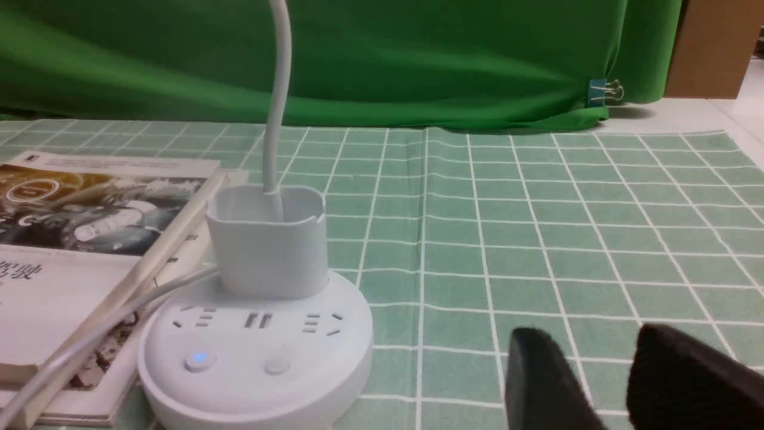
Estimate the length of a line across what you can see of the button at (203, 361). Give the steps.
Real size ≈ 1.6 cm
Edge pixels: (184, 361), (215, 361)
Size in the image = 215 - 184 = 31 px
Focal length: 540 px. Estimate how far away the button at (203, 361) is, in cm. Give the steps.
Distance = focal length · real size / size in the image = 540 · 1.6 / 31 = 27.9 cm
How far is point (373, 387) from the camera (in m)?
0.32
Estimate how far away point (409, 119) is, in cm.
66.2
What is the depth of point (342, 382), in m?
0.29
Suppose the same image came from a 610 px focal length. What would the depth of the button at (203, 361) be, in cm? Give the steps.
Distance = focal length · real size / size in the image = 610 · 1.6 / 31 = 31.5 cm
